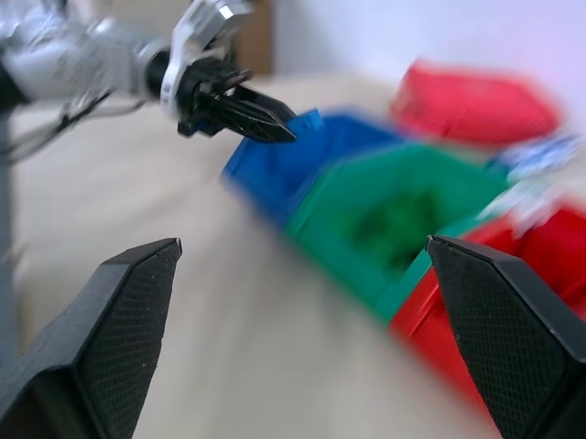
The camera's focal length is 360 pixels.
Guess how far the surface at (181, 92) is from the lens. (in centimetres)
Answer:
31.1 centimetres or so.
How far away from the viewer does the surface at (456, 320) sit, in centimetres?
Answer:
Approximately 8.8 centimetres.
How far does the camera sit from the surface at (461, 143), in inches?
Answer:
Looks like 21.7 inches.
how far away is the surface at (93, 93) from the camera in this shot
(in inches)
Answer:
The camera is 12.5 inches from the surface at (93, 93).
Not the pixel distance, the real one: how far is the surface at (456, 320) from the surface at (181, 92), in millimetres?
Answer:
Approximately 291 millimetres.
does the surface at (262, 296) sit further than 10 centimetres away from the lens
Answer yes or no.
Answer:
Yes.
